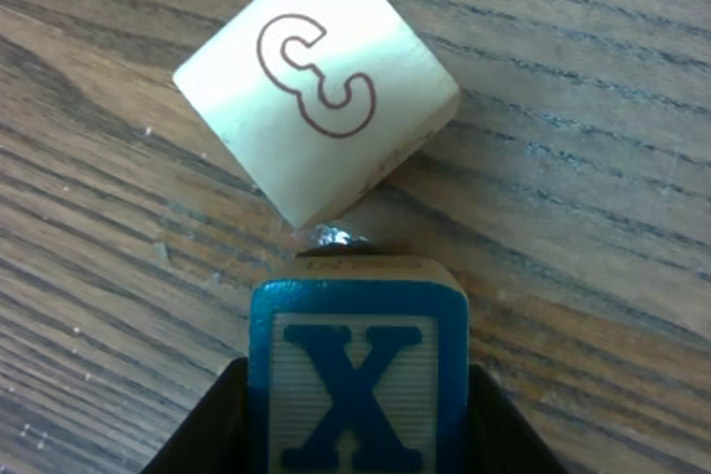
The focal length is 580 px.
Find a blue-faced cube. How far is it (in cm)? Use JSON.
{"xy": [358, 325], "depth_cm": 7.6}
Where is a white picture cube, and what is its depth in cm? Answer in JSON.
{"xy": [322, 92], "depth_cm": 8.1}
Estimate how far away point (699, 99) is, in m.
0.105
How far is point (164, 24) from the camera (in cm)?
11.5
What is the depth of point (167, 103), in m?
0.115
